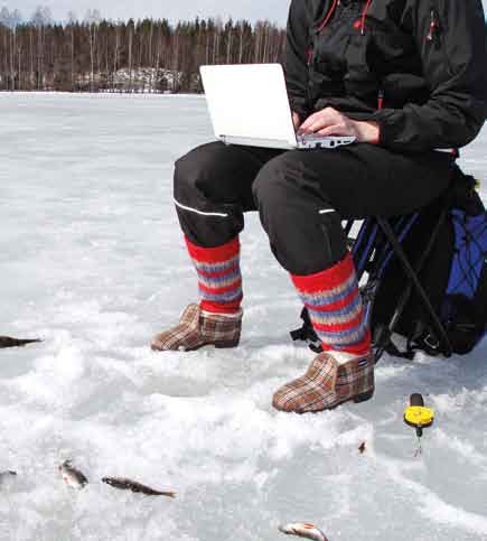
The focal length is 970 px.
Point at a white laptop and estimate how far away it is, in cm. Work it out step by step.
Location: (255, 108)
Endpoints: (200, 73), (349, 143)
Size in the image = sqrt((349 - 200)^2 + (143 - 73)^2) = 165 px
Actual size: about 36.7 cm
Distance from the camera = focal length * actual size / size in the image = 970 * 36.7 / 165 = 215.8 cm
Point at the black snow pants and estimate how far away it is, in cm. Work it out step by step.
Location: (301, 194)
Endpoints: (176, 203), (447, 185)
Size in the image = sqrt((447 - 176)^2 + (203 - 185)^2) = 272 px
Actual size: about 59.6 cm
Distance from the camera = focal length * actual size / size in the image = 970 * 59.6 / 272 = 212.5 cm
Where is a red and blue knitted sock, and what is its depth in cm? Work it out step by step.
Location: (336, 307)
Endpoints: (321, 271), (355, 354)
Size in the image = sqrt((355 - 321)^2 + (354 - 271)^2) = 90 px
Actual size: about 19.4 cm
Distance from the camera = focal length * actual size / size in the image = 970 * 19.4 / 90 = 209.1 cm
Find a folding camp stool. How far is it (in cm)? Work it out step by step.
Location: (376, 261)
Endpoints: (374, 355), (450, 187)
Size in the image = sqrt((450 - 374)^2 + (355 - 187)^2) = 184 px
Actual size: about 45.9 cm
Distance from the camera = focal length * actual size / size in the image = 970 * 45.9 / 184 = 242.0 cm
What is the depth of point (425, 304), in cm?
232.0
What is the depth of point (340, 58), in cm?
225.8
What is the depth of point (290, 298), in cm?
290.4
